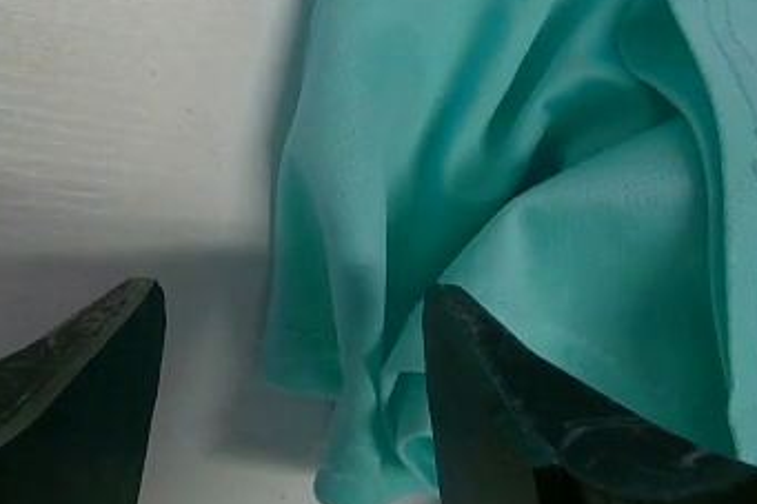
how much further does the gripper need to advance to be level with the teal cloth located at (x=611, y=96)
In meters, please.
Roughly 0.056 m ahead of the tips.
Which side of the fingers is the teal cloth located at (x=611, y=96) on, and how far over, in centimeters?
Just about 6.8 cm right.
